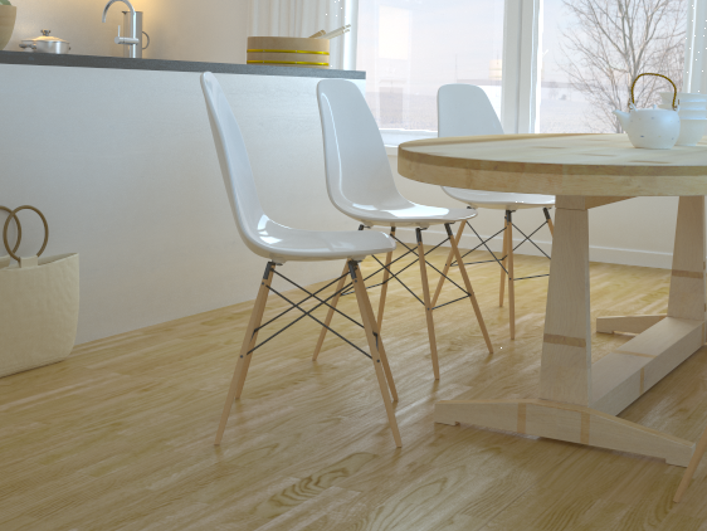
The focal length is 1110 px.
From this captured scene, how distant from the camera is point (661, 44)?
555cm

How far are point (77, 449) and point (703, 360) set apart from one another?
2.04 m

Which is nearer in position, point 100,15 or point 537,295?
point 537,295

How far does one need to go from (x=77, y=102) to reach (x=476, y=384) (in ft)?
5.14

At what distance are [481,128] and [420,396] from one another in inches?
59.7

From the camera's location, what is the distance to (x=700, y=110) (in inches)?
126

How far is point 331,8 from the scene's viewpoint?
6306 mm

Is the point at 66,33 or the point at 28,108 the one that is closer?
the point at 28,108

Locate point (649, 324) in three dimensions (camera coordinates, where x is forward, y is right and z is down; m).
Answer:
(3.98, 1.07, 0.21)

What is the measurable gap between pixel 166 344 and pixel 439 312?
3.69 ft

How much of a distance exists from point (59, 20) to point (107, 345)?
3537 millimetres

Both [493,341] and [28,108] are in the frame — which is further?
[493,341]

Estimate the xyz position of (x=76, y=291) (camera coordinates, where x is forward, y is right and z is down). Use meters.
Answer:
(3.58, -0.86, 0.07)

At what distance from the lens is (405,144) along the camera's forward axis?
2.92 m

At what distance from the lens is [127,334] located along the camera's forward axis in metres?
3.95

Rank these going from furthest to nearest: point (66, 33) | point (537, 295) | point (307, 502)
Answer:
point (66, 33)
point (537, 295)
point (307, 502)

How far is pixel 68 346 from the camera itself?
3.57 metres

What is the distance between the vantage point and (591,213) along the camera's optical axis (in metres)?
5.77

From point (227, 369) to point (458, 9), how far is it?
3285mm

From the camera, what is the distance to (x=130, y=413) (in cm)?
303

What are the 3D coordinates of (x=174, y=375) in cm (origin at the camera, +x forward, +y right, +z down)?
(342, -53, 32)

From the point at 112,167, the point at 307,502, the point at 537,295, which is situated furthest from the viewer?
the point at 537,295

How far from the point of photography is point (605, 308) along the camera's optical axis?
4526mm
